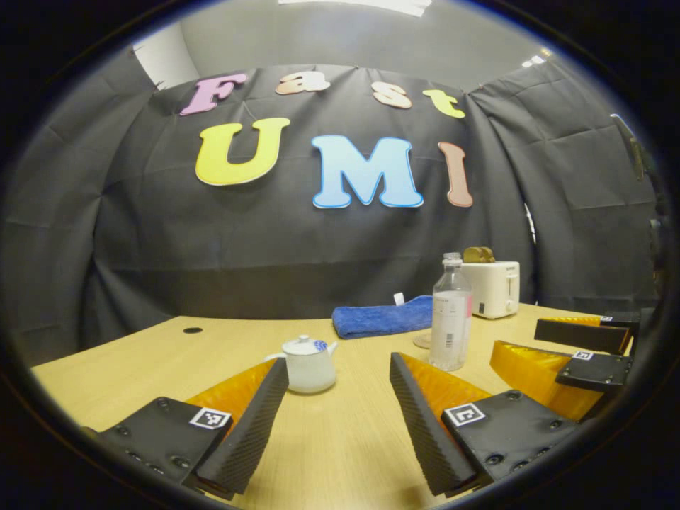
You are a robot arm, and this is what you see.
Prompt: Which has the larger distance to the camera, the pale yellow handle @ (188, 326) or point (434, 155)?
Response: No pale yellow handle in view, so I can't say.

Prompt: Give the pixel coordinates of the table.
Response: (180, 353)

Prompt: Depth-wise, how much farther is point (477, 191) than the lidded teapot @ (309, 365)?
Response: Approximately 51.3 cm.

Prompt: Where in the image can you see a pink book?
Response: I can't find the pink book in this picture.

